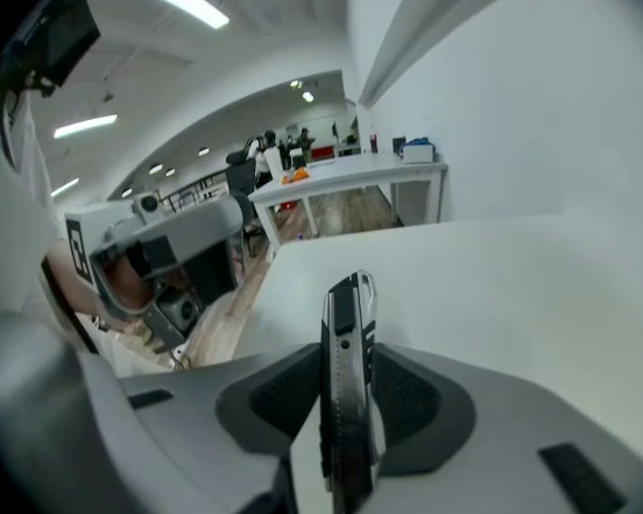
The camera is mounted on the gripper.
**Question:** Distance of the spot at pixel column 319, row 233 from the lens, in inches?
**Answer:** 83.3 in.

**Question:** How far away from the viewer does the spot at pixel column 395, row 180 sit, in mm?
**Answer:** Approximately 744 mm.

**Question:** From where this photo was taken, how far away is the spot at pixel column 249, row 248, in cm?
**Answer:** I'd estimate 239.2 cm.

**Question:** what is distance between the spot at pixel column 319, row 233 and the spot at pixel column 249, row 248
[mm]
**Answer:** About 1027 mm.

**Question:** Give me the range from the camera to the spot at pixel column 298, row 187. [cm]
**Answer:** Its depth is about 80.7 cm.

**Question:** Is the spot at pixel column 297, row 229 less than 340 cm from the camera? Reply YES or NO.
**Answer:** YES

